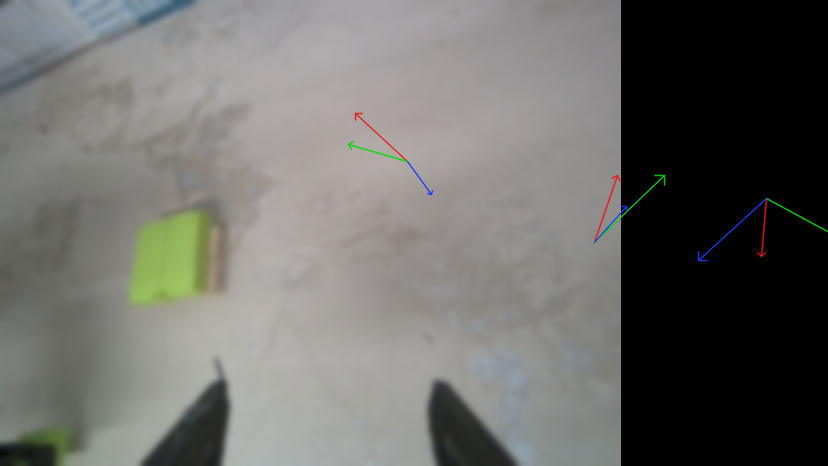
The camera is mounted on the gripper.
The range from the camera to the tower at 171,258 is 0.246 m.
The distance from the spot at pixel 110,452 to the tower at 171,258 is 0.145 m.
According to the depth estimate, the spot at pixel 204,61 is 0.352 m from the camera.
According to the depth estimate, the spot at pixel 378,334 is 0.204 m from the camera.
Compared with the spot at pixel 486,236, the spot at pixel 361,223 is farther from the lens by 0.034 m.
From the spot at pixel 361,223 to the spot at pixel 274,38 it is 0.218 m.
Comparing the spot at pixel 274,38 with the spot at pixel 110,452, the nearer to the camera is the spot at pixel 110,452.
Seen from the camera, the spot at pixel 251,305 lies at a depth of 0.244 m.
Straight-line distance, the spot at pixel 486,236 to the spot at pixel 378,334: 0.091 m.
